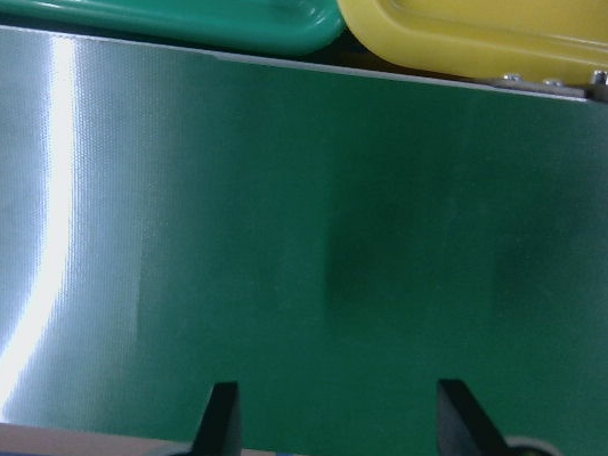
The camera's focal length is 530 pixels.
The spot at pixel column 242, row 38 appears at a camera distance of 8.4 inches.
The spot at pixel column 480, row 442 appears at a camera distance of 4.7 inches.
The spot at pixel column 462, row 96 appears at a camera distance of 7.0 inches.
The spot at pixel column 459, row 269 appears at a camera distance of 7.6 inches.
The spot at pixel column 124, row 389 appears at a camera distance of 8.0 inches.
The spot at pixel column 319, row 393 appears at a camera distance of 8.0 inches.
